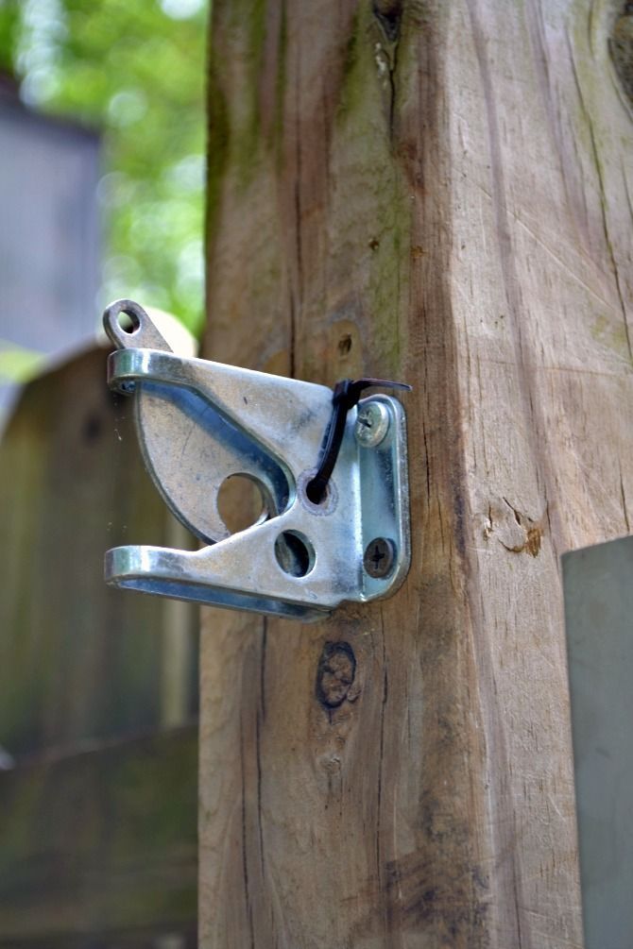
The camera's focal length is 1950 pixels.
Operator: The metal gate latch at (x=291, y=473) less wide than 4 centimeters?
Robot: no
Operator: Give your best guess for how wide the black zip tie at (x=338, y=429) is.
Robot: ~0.4 centimeters
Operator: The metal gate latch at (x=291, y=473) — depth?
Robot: ~47.7 centimeters
